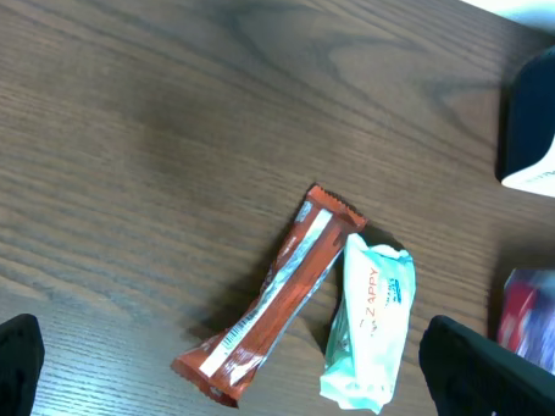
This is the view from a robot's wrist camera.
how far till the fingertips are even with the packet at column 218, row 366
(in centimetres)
10.9

